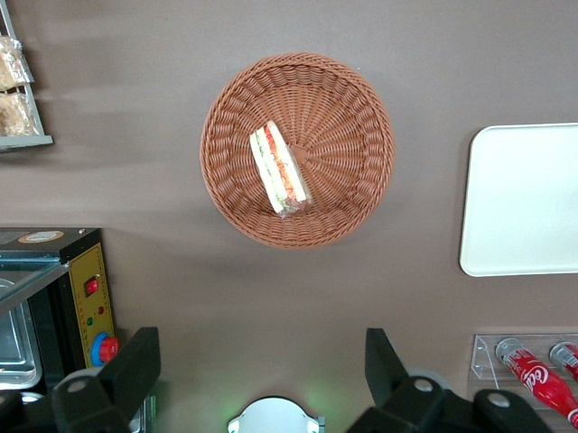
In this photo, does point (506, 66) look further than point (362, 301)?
No

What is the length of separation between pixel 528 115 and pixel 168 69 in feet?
1.909

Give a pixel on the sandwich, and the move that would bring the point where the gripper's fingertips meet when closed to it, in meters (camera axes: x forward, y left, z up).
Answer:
[278,170], offset (0.331, 0.006, 0.125)

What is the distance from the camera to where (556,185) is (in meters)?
0.594

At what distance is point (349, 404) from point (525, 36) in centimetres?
72.8

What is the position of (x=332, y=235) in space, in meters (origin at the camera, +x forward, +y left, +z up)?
(0.562, -0.066, -0.023)

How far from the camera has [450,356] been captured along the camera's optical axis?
688 millimetres

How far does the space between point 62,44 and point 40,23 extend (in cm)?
4.0

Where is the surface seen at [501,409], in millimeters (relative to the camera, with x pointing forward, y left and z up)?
(91, -55, -49)

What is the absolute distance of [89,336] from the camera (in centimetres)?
57.1

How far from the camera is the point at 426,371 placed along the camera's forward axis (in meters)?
0.697

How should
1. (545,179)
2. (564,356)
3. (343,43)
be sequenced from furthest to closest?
1. (564,356)
2. (545,179)
3. (343,43)

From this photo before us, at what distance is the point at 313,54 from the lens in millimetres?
489

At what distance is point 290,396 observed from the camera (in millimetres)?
714

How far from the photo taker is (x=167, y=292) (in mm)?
652

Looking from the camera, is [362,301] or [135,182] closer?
[135,182]

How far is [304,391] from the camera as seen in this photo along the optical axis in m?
0.711

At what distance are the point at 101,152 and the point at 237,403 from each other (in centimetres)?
55.1
